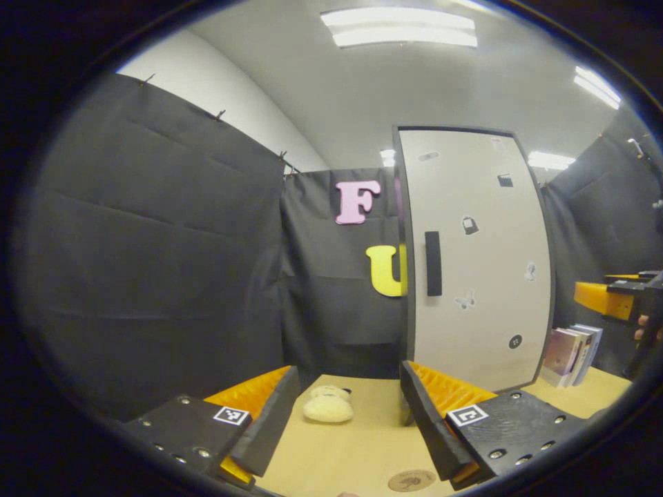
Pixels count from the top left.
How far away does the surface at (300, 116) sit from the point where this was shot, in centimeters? 244 centimeters.
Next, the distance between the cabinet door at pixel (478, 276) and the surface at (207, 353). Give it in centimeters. 98 centimeters.
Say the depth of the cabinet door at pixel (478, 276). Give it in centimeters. 42 centimeters.
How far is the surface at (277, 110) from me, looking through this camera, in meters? 2.16 meters.
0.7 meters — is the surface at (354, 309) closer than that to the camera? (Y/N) N.
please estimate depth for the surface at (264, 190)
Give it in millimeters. 1279 millimeters.
